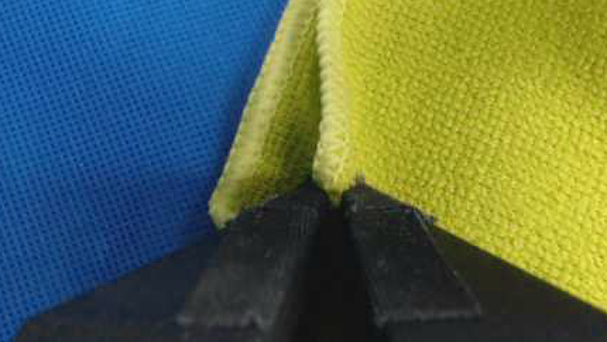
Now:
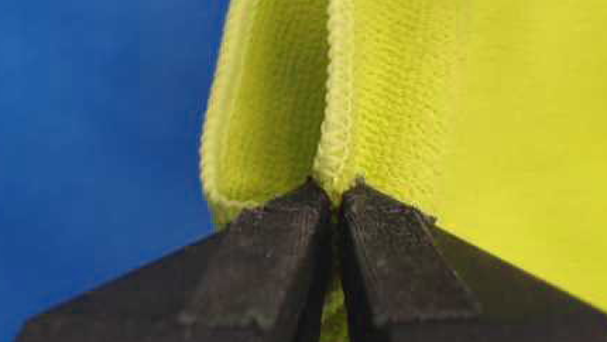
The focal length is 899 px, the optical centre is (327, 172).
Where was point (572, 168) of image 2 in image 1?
out of view
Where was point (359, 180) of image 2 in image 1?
moved
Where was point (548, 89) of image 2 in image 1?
out of view
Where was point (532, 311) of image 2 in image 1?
on the gripper
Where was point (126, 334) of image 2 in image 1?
on the gripper
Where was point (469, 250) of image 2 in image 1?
on the gripper
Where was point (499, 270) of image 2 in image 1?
on the gripper
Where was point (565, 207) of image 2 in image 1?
out of view
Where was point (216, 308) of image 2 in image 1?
on the gripper
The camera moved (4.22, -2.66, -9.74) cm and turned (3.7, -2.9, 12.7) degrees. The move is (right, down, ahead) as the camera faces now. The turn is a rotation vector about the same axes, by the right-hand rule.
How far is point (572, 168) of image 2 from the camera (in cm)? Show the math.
Same point in image 1: out of view, so can't triangulate
Depth by eye ≈ 26.1 cm
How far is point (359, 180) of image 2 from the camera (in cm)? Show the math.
Same point in image 1: it moved, so can't triangulate
Depth by eye ≈ 16.2 cm
